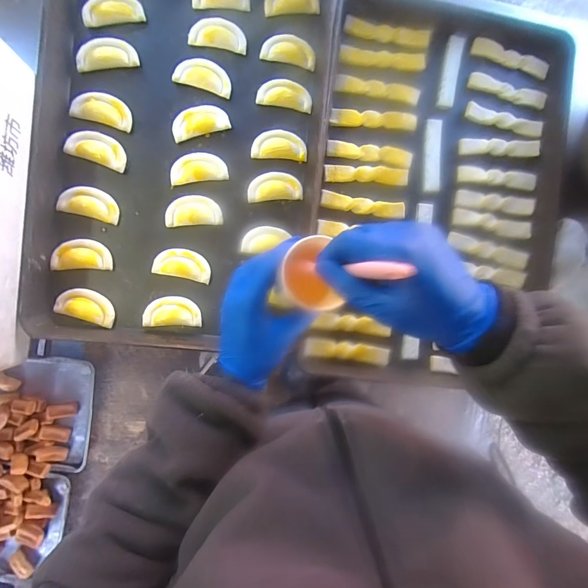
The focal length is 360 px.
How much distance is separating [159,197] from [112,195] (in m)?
0.067

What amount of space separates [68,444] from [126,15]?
1247mm

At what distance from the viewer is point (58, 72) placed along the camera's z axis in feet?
1.656

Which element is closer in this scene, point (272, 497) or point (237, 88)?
point (272, 497)

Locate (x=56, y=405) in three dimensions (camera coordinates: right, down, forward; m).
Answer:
(-0.779, 0.367, 1.176)

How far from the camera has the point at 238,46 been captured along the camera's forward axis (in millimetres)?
548

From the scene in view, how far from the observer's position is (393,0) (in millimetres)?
546

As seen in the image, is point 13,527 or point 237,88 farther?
point 13,527

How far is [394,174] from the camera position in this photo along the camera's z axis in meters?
0.578

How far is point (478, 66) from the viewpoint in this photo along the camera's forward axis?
605mm

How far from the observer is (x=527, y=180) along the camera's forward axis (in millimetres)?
593

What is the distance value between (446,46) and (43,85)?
0.605 meters

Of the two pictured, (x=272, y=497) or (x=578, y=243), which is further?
(x=578, y=243)

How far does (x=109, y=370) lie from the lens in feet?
4.127

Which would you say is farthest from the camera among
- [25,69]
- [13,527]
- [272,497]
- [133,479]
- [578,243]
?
[13,527]

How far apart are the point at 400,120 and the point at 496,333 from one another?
442 mm

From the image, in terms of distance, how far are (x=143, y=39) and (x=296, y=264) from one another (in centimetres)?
46.0

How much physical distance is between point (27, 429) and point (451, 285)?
138.2cm

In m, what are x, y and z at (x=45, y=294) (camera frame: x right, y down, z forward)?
(-0.356, 0.001, 0.513)

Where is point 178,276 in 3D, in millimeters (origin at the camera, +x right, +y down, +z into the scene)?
(-175, -27, 545)

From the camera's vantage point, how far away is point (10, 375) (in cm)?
116.9

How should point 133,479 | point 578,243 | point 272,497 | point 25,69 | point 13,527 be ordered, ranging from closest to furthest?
point 272,497
point 133,479
point 25,69
point 578,243
point 13,527

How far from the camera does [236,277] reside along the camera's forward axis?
0.385 meters
